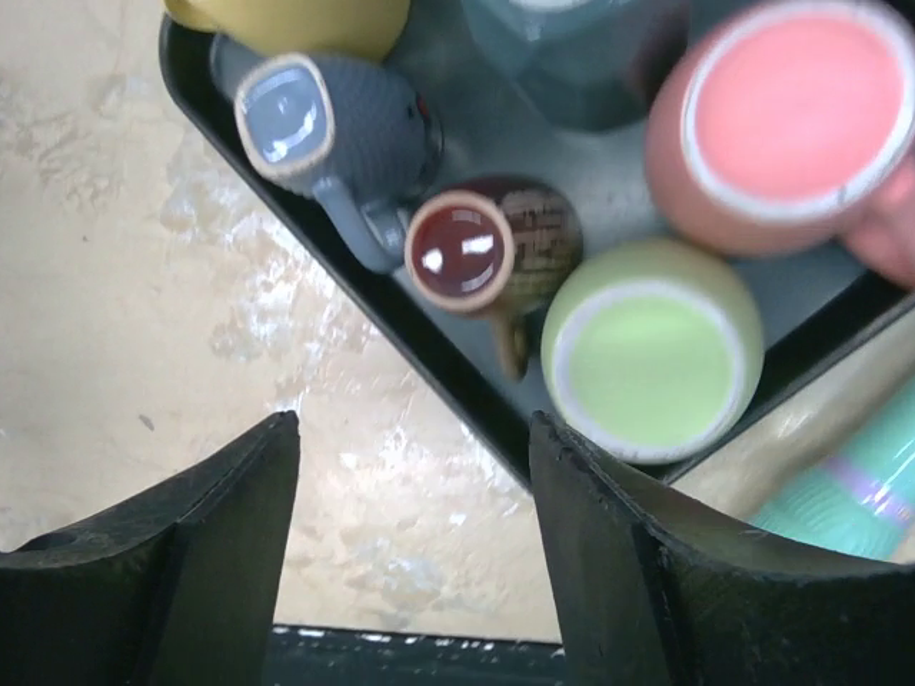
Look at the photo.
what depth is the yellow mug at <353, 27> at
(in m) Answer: 0.267 m
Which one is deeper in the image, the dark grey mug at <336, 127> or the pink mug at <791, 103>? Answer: The dark grey mug
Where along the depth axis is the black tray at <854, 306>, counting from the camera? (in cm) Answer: 24.5 cm
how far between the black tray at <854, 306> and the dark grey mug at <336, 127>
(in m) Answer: 0.215 m
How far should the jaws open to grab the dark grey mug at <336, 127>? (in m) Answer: 0.089 m
